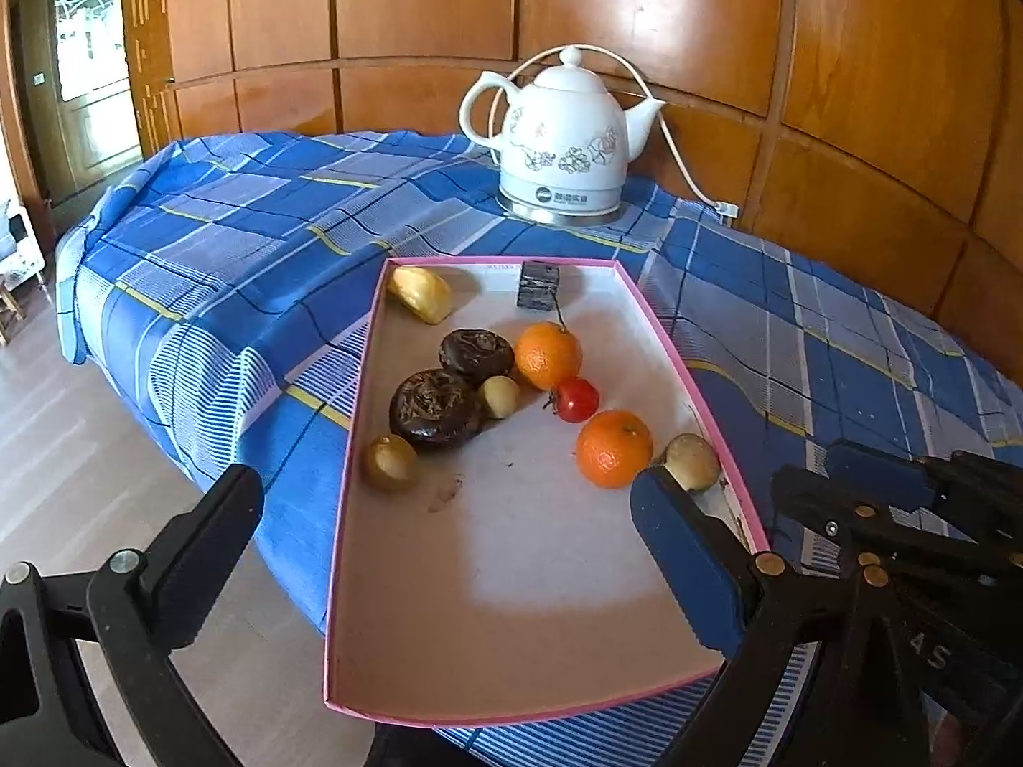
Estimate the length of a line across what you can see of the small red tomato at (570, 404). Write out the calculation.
True span ≈ 2.6 cm
Edge pixels: (558, 416), (591, 384)
Span in pixels = √((591 − 558)² + (416 − 384)²) = 46 px
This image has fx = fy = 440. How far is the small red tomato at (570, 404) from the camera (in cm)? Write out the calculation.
Distance from the camera = focal length × true span / span in pixels = 440 × 2.6 / 46 = 24.9 cm
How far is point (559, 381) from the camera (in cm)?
25.0
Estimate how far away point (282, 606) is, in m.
0.63
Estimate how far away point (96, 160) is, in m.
2.78
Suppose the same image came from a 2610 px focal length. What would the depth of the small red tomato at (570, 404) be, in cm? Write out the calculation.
Distance from the camera = focal length × true span / span in pixels = 2610 × 2.6 / 46 = 147.5 cm
